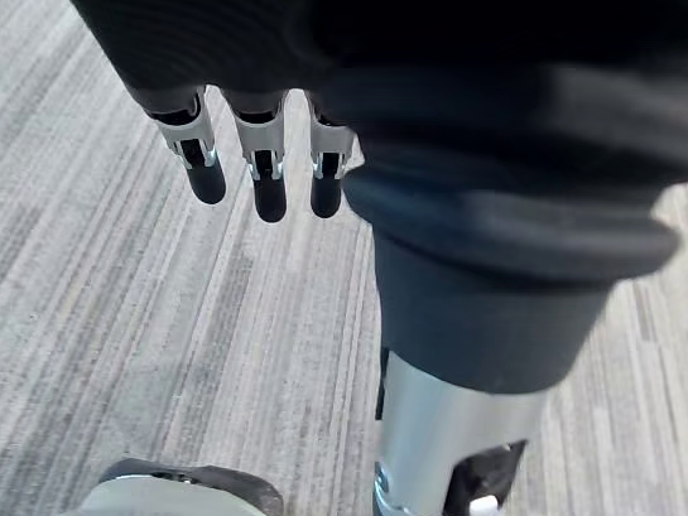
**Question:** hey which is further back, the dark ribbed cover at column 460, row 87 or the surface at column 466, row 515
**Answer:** The surface at column 466, row 515, it's more distant.

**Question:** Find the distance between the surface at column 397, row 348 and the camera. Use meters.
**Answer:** I'd say 0.073 m.

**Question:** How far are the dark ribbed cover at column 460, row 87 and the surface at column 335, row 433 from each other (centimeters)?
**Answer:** roughly 42.6 cm

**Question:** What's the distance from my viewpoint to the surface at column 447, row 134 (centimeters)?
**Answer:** 5.2 cm from the camera.

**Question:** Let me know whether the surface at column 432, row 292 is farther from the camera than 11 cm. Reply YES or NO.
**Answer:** NO.

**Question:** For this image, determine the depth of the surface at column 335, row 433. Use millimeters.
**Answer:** 418 mm from the camera.

